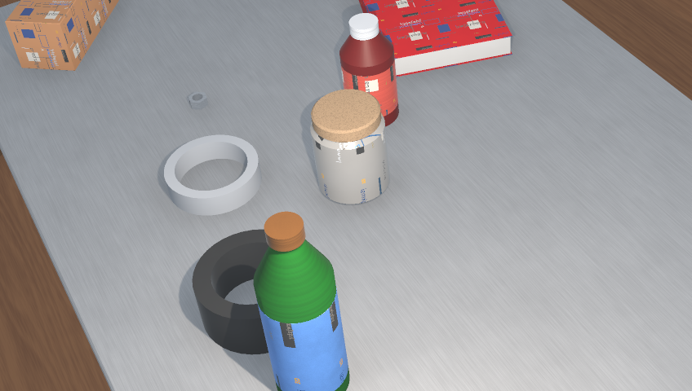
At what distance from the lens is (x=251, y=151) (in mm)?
1170

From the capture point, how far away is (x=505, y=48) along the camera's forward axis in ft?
4.21

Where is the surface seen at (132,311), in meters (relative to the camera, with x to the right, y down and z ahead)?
(-0.200, 0.109, 1.054)

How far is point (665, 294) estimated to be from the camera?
3.303 feet

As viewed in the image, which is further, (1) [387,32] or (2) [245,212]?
(1) [387,32]

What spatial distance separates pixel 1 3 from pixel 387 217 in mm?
2075

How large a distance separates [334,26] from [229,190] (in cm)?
32.5

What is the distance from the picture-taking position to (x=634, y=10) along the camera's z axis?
8.541 ft

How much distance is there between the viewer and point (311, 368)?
91.4 centimetres

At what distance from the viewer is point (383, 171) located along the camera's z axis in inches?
43.95

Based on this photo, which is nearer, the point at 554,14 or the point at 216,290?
the point at 216,290

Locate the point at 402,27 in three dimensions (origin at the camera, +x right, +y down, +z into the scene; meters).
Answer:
(0.066, -0.195, 1.303)

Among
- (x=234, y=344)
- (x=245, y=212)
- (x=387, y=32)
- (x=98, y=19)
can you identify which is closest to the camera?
(x=234, y=344)

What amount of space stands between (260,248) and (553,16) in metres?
0.51

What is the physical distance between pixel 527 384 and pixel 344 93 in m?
0.34

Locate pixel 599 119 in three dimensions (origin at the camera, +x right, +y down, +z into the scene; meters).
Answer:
(0.268, -0.081, 1.190)

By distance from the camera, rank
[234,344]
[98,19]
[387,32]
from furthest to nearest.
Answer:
1. [98,19]
2. [387,32]
3. [234,344]

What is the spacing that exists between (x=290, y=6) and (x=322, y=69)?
143mm

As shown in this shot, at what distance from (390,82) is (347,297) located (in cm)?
26.1

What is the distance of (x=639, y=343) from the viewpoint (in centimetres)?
97.0

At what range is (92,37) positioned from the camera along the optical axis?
1.39m

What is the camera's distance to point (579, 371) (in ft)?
3.13
